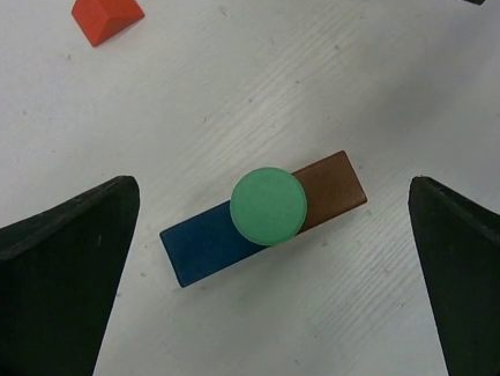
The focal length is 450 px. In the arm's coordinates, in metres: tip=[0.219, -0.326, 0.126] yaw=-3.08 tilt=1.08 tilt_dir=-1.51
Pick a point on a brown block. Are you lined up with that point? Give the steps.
Brown block: at (338, 184)
Spot straight below the gripper: (271, 214)
Gap right in the picture ≈ 0.033 m
Gap up in the picture ≈ 0.020 m
Picture right, in the arm's axes = (cos(yaw), sin(yaw)) = (cos(-3.08), sin(-3.08)) = (-0.998, -0.062)
Picture up, in the arm's axes = (-sin(yaw), cos(yaw)) = (0.062, -0.998)
Move = gap right · picture right + gap up · picture up = 0.033 · (-0.998, -0.062) + 0.020 · (0.062, -0.998) = (-0.032, -0.022) m
New position = tip + move = (0.219, -0.326) + (-0.032, -0.022) = (0.187, -0.348) m
Length of the move = √((-0.032)² + (-0.022)²) = 0.039 m
Lined up (within 0.02 m)? 0.039 ≥ 0.02, so no
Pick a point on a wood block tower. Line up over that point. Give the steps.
Wood block tower: at (265, 228)
Spot straight below the gripper: (271, 214)
Gap right in the picture ≈ -0.002 m
Gap up in the picture ≈ -0.006 m
Picture right, in the arm's axes = (cos(yaw), sin(yaw)) = (cos(-3.08), sin(-3.08)) = (-0.998, -0.062)
Picture up, in the arm's axes = (-sin(yaw), cos(yaw)) = (0.062, -0.998)
Move = gap right · picture right + gap up · picture up = -0.002 · (-0.998, -0.062) + (-0.006) · (0.062, -0.998) = (0.002, 0.006) m
New position = tip + move = (0.219, -0.326) + (0.002, 0.006) = (0.221, -0.320) m
Length of the move = √(0.002² + 0.006²) = 0.006 m
Lined up before moving (within 0.02 m)? 0.006 < 0.02, so yes
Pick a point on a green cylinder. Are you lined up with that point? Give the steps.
Green cylinder: at (269, 206)
Spot straight below the gripper: (271, 214)
Gap right in the picture ≈ -0.001 m
Gap up in the picture ≈ 0.003 m
Picture right, in the arm's axes = (cos(yaw), sin(yaw)) = (cos(-3.08), sin(-3.08)) = (-0.998, -0.062)
Picture up, in the arm's axes = (-sin(yaw), cos(yaw)) = (0.062, -0.998)
Move = gap right · picture right + gap up · picture up = -0.001 · (-0.998, -0.062) + 0.003 · (0.062, -0.998) = (0.001, -0.003) m
New position = tip + move = (0.219, -0.326) + (0.001, -0.003) = (0.220, -0.329) m
Length of the move = √(0.001² + (-0.003)²) = 0.003 m
Lined up (within 0.02 m)? 0.003 < 0.02, so yes
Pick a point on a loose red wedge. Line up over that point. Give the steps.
Loose red wedge: at (104, 10)
Spot straight below the gripper: (271, 214)
Gap right in the picture ≈ -0.106 m
Gap up in the picture ≈ 0.128 m
Picture right, in the arm's axes = (cos(yaw), sin(yaw)) = (cos(-3.08), sin(-3.08)) = (-0.998, -0.062)
Picture up, in the arm's axes = (-sin(yaw), cos(yaw)) = (0.062, -0.998)
Move = gap right · picture right + gap up · picture up = -0.106 · (-0.998, -0.062) + 0.128 · (0.062, -0.998) = (0.114, -0.121) m
New position = tip + move = (0.219, -0.326) + (0.114, -0.121) = (0.333, -0.447) m
Length of the move = √(0.114² + (-0.121)²) = 0.166 m
Lined up before moving (within 0.02 m)? 0.166 ≥ 0.02, so no
